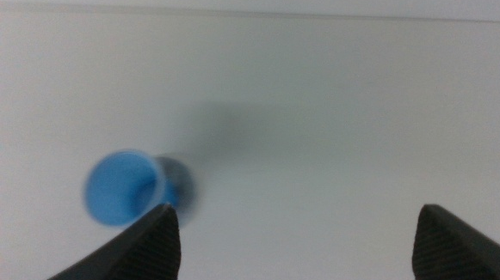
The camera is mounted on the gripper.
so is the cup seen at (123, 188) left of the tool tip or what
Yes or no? yes
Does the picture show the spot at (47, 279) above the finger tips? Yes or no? no
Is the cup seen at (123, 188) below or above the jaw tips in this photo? above
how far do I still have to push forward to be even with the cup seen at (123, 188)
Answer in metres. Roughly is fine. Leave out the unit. 0.24
